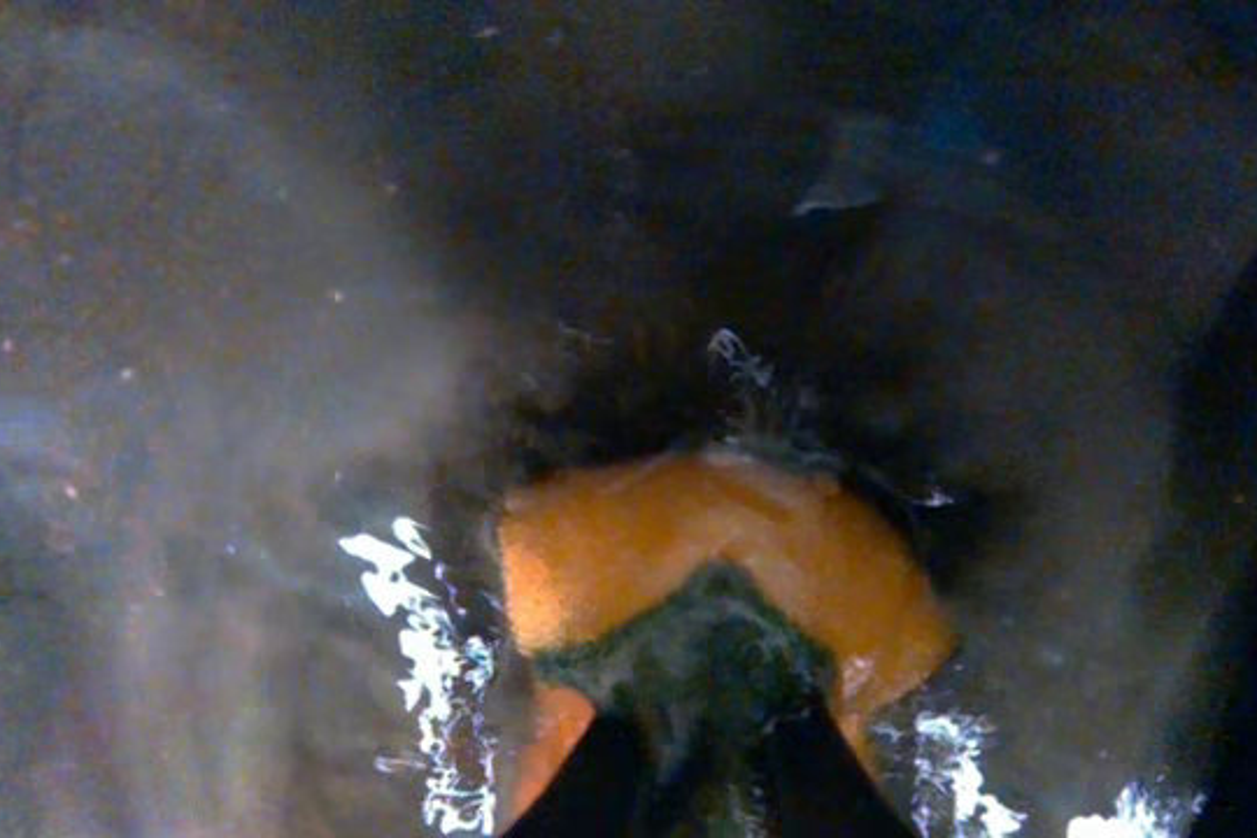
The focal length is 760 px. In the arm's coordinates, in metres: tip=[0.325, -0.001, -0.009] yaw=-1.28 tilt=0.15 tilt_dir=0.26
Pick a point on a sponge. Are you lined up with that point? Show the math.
Sponge: at (659, 548)
Where the gripper would land: (705, 687)
Offset right in the picture ≈ -0.005 m
Offset up in the picture ≈ 0.025 m
Picture right, in the arm's axes = (cos(yaw), sin(yaw)) = (cos(-1.28), sin(-1.28)) = (0.287, -0.958)
Picture up, in the arm's axes = (-sin(yaw), cos(yaw)) = (0.958, 0.287)
Move = offset right · picture right + offset up · picture up = -0.005 · (0.287, -0.958) + 0.025 · (0.958, 0.287) = (0.023, 0.012) m
Target = tip + move = (0.325, -0.001) + (0.023, 0.012) = (0.348, 0.011) m
Length of the move = √(0.023² + 0.012²) = 0.026 m
Lined up (within 0.02 m)? 0.026 ≥ 0.02, so no
